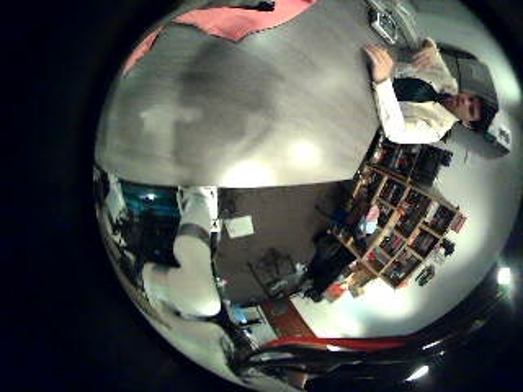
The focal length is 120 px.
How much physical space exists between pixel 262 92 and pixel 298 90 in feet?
0.289

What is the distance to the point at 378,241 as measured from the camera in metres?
1.588

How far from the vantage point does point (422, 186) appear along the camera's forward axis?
4.597 feet

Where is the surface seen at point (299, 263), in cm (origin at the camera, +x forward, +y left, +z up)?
(217.0, 28.2, -189.2)

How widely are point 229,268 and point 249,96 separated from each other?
222.1 cm

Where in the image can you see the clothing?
[221, 20]

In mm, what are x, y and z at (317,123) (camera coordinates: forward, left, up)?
(333, -12, 140)

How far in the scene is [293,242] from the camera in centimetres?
177.3

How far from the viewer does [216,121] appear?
0.655 feet

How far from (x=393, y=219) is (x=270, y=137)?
76.22 inches

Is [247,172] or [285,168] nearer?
[247,172]

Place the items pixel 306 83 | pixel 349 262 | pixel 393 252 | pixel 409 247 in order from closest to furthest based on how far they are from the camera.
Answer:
pixel 306 83 → pixel 409 247 → pixel 393 252 → pixel 349 262

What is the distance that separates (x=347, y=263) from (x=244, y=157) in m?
2.407

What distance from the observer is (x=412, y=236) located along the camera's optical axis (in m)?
1.246

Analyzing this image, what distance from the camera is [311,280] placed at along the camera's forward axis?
81.24 inches

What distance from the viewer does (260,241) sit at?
140.9 cm

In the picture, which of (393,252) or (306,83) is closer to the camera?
(306,83)

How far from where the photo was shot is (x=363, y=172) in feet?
6.450
